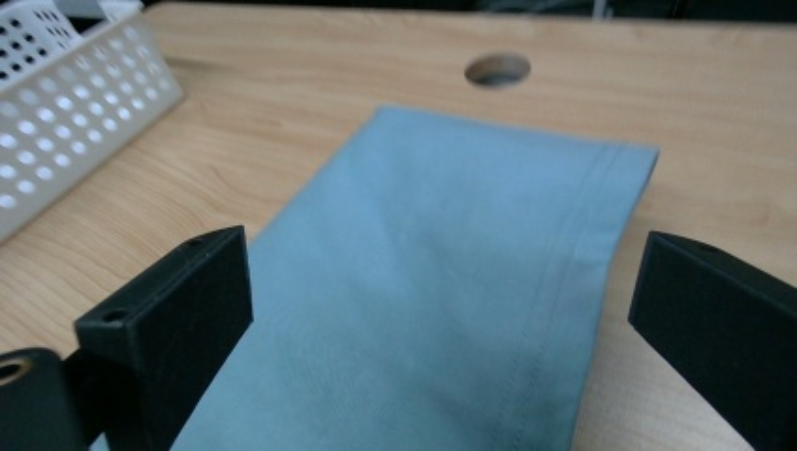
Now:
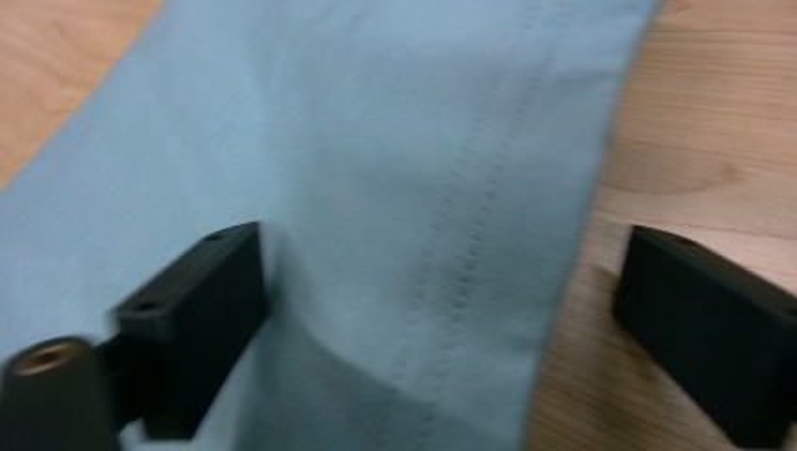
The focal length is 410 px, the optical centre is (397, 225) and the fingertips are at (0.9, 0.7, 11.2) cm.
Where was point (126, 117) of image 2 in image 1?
[296, 249]
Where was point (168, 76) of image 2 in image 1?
[324, 224]
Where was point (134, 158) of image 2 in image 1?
[304, 277]
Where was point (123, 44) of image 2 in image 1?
[261, 186]
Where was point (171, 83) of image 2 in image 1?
[327, 229]
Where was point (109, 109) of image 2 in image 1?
[284, 242]
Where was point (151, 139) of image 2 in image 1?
[315, 265]
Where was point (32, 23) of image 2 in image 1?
[193, 165]
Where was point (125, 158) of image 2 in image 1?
[297, 276]
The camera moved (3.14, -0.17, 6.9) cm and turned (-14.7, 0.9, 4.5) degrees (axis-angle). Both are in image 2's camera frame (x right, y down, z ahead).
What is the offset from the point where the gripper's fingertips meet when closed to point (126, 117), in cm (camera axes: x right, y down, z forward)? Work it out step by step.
Same point in image 1: (296, 249)
Lens distortion: small
Without the rotation = (296, 249) rotated by (14.7, -0.9, -4.5) degrees = (286, 151)
Shift in x = 286 - 126 = 160 px
Pixels from centre = 286 - 397 = -111 px
Depth = (focal length · move right - pixels from centre · move ahead) / shift = (410 · 3.14 - (-111) · 6.9) / 160 = (1287.4 - (-765.9)) / 160 = 2053.3 / 160 = 12.8 cm
Right of the camera = (x - centre x) · depth / focal length = (126 - 397) · 12.8 / 410 = -8.5 cm
Down from the camera = (y - centre y) · depth / focal length = (117 - 225) · 12.8 / 410 = -3.4 cm
From the fingertips = (right, down, depth) - fingertips = (-8.5, -3.4, 12.8) - (0.9, 0.7, 11.2) = (-9.4, -4.1, 1.6) cm
Between the fingers? no
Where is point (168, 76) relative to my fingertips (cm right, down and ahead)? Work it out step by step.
Same point in image 1: (324, 224)
Lens distortion: small
Without the rotation = (324, 224) rotated by (14.7, -0.9, -4.5) degrees = (311, 123)
Shift in x = 311 - 168 = 143 px
Pixels from centre = 311 - 397 = -86 px
Depth = (focal length · move right - pixels from centre · move ahead) / shift = (410 · 3.14 - (-86) · 6.9) / 143 = (1287.4 - (-593.4)) / 143 = 1880.8 / 143 = 13.2 cm
Right of the camera = (x - centre x) · depth / focal length = (168 - 397) · 13.2 / 410 = -7.4 cm
Down from the camera = (y - centre y) · depth / focal length = (76 - 225) · 13.2 / 410 = -4.8 cm
From the fingertips = (right, down, depth) - fingertips = (-7.4, -4.8, 13.2) - (0.9, 0.7, 11.2) = (-8.3, -5.5, 2.0) cm
Between the fingers? no
